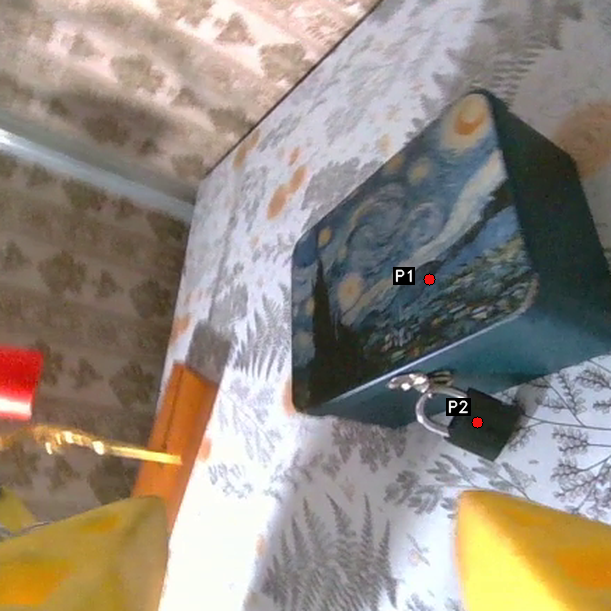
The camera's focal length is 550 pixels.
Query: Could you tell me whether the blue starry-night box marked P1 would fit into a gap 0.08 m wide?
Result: Nope.
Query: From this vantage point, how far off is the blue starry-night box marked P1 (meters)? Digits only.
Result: 0.265
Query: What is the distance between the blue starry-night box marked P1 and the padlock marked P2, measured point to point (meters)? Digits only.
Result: 0.080
